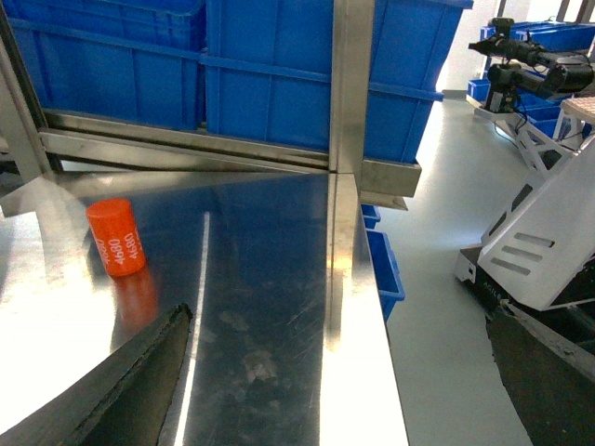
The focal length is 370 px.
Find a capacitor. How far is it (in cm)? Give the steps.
Location: (117, 237)
Endpoints: (105, 199), (129, 275)
Apparent size = √((129 − 105)² + (275 − 199)²) = 80 px
Actual size ≈ 9.4 cm
Depth = focal length × actual size / apparent size = 370 × 9.4 / 80 = 43.5 cm
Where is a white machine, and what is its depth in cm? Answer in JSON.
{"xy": [548, 242], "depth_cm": 123.4}
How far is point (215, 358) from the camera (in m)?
0.343
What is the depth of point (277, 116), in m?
0.762
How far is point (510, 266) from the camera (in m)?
1.346
